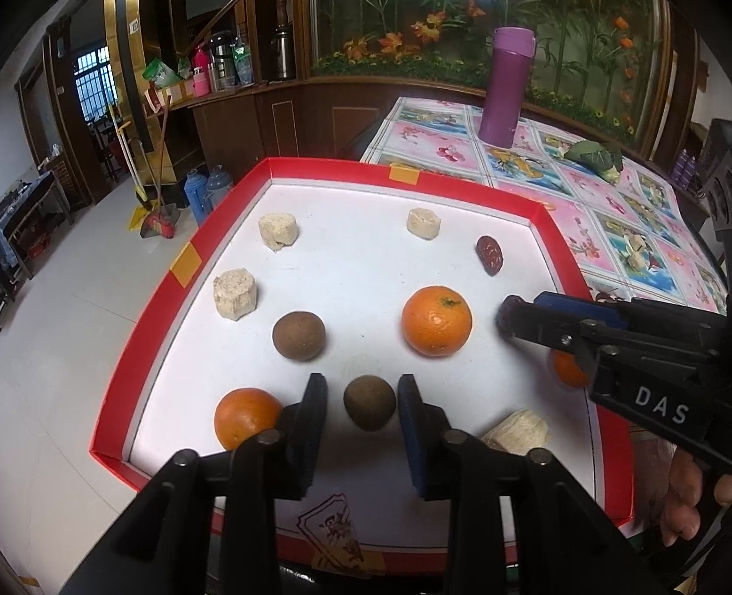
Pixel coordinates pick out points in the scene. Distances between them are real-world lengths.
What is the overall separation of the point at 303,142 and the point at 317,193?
52.75 inches

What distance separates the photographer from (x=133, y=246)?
1457 mm

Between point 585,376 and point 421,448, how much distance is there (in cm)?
11.1

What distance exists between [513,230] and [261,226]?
0.210 m

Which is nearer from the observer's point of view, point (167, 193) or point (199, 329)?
point (199, 329)

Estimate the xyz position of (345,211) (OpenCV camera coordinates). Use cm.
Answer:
(-1.6, -6.8, 22.4)

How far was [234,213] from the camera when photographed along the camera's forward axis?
7.85 inches

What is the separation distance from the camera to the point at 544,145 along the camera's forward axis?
443mm

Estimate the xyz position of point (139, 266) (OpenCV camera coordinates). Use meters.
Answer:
(-1.339, -0.197, 1.327)

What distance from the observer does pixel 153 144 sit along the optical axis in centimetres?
130.7

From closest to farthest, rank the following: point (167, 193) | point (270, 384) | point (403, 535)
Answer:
point (403, 535) < point (270, 384) < point (167, 193)

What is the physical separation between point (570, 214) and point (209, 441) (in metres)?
0.396

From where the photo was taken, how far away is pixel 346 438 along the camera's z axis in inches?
4.65

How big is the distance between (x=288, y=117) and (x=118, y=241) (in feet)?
4.984

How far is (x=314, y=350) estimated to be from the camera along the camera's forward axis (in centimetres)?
13.2

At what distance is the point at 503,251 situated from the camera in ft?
0.692

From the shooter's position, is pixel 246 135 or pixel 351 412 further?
pixel 246 135

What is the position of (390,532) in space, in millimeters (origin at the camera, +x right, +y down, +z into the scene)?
(11, 98, 92)

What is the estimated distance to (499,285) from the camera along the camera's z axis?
185 millimetres

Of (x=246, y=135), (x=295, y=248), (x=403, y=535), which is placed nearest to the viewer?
(x=403, y=535)

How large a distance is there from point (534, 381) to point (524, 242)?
0.134 meters

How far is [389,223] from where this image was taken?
218 mm

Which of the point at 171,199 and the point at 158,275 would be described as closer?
the point at 158,275
